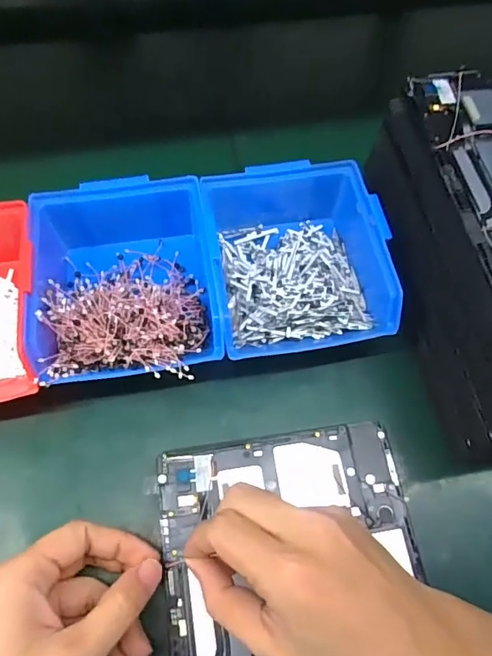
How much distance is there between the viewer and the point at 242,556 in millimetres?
226

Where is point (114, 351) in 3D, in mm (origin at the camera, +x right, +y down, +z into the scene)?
(-86, 15, 314)

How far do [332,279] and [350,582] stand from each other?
0.723ft

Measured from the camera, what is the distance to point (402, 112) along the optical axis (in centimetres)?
33.1

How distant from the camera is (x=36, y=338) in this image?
11.90 inches

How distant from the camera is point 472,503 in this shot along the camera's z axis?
12.81 inches

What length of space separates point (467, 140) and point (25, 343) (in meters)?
0.309

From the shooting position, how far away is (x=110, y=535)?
0.275 m

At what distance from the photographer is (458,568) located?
1.022ft

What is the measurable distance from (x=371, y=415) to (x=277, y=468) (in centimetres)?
9.2

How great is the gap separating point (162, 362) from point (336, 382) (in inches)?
5.36

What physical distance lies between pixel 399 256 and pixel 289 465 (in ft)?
0.593

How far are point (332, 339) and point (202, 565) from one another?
17.0 centimetres

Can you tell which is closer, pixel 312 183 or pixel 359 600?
pixel 359 600

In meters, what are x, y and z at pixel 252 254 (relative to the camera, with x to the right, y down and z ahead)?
(0.005, -0.060, 0.391)

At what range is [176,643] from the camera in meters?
0.263

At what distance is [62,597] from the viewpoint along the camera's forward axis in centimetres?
27.5

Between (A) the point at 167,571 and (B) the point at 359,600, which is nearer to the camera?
(B) the point at 359,600

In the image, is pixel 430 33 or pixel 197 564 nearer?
pixel 197 564

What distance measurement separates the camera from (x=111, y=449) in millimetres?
333

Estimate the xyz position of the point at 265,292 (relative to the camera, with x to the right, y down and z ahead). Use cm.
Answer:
(1.5, -2.7, 36.1)

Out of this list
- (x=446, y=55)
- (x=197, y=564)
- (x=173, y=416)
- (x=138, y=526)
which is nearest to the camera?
(x=197, y=564)

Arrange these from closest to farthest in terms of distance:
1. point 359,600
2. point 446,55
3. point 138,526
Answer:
point 359,600
point 138,526
point 446,55
